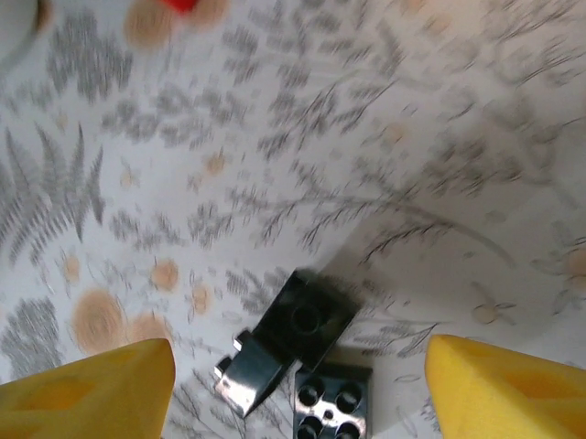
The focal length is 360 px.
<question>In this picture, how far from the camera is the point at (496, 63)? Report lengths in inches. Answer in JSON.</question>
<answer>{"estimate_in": 6.2}</answer>
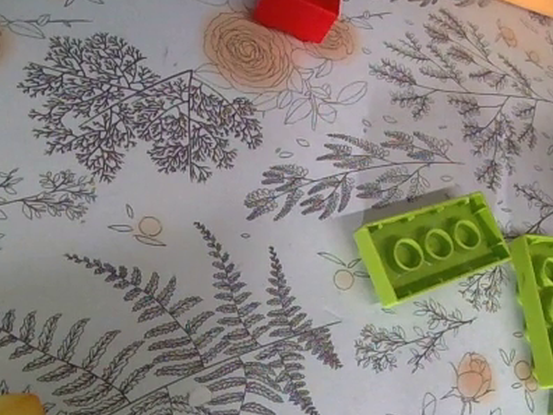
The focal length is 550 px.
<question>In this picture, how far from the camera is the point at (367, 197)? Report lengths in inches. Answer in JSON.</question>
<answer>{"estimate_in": 8.8}</answer>
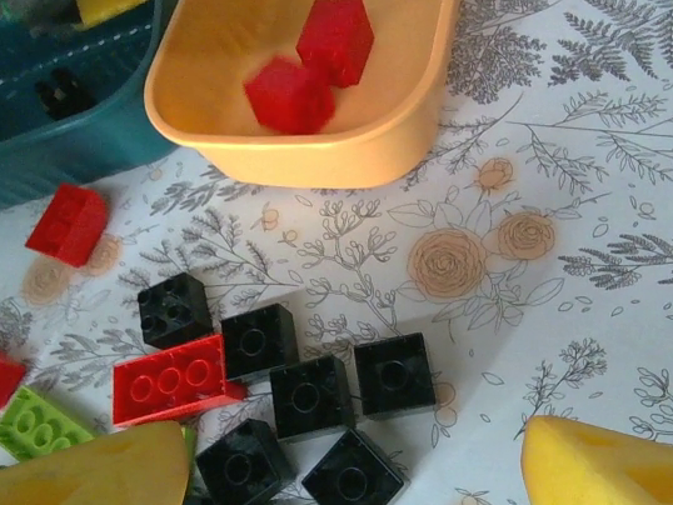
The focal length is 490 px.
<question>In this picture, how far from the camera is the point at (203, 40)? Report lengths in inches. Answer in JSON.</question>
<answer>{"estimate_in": 12.0}</answer>
